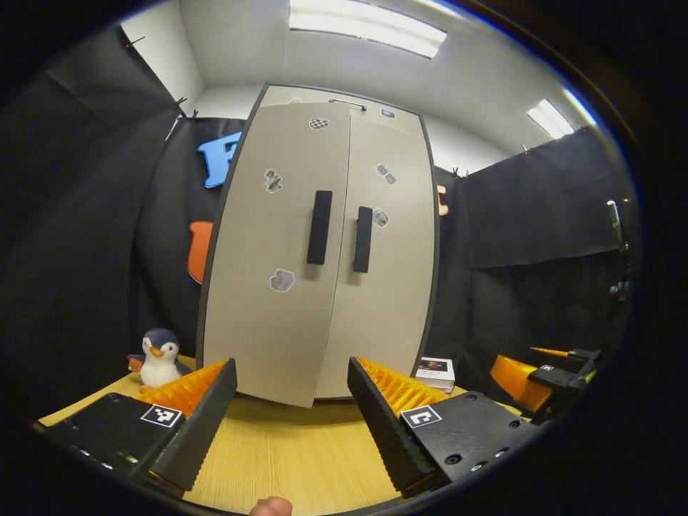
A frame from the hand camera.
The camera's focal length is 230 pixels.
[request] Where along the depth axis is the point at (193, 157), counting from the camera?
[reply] Looks like 81.2 cm.
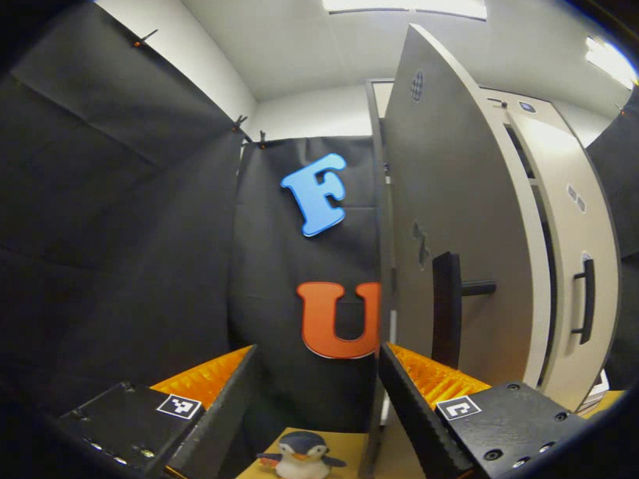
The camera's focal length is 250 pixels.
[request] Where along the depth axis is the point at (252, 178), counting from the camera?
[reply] Looks like 94.8 cm.
